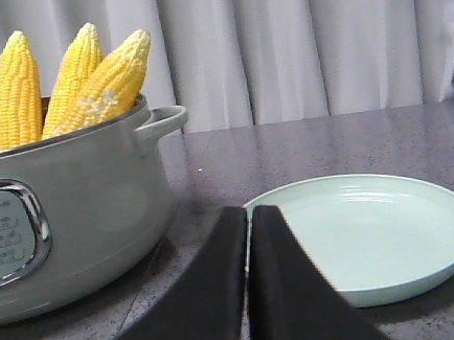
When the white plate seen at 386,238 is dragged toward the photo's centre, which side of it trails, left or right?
Right
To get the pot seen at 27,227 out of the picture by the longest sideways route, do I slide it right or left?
Right
